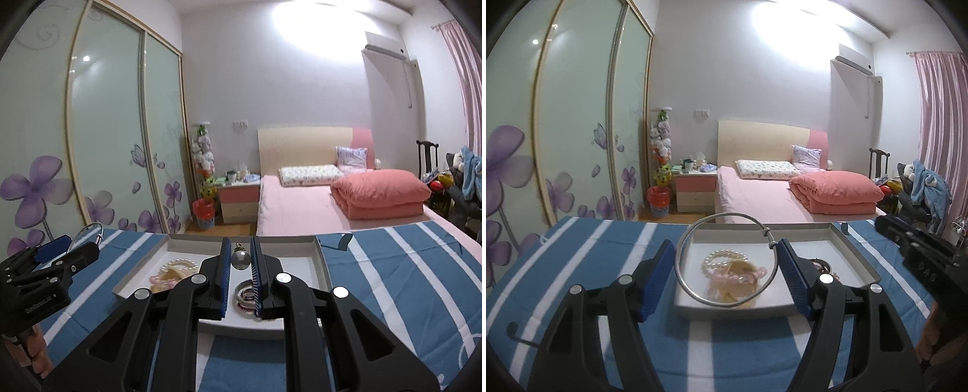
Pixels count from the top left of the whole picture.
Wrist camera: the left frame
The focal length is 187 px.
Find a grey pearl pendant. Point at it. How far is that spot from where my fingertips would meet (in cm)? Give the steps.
Where the fingertips would meet: pixel (242, 246), depth ≈ 12.9 cm
Grey pearl pendant: pixel (241, 259), depth ≈ 12.0 cm
Ahead = object depth - fingertip depth = 12.0 - 12.9 = -0.9 cm
Right of the fingertips ≈ -0.1 cm
Down from the fingertips ≈ 0.7 cm
Straight-line distance = √(ahead² + right² + down²) = √((-0.9)² + (-0.1)² + 0.7²) = 1.1 cm
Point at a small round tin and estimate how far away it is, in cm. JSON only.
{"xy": [247, 294], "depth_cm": 25.2}
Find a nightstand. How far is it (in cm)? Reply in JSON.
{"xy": [238, 202], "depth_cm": 204.4}
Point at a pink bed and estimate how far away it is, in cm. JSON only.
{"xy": [301, 208], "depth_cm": 128.6}
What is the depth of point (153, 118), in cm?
151.1
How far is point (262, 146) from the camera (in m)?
2.11
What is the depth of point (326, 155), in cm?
199.6
